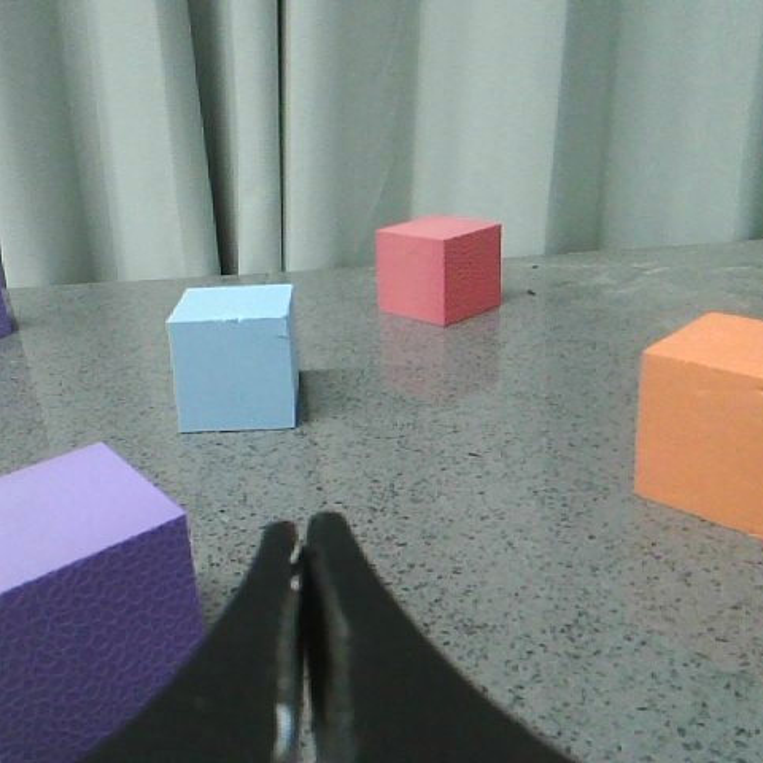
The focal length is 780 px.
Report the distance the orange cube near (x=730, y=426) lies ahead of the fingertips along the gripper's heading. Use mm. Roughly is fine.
158
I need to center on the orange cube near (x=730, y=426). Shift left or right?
right
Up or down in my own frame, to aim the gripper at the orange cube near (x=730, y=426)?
down
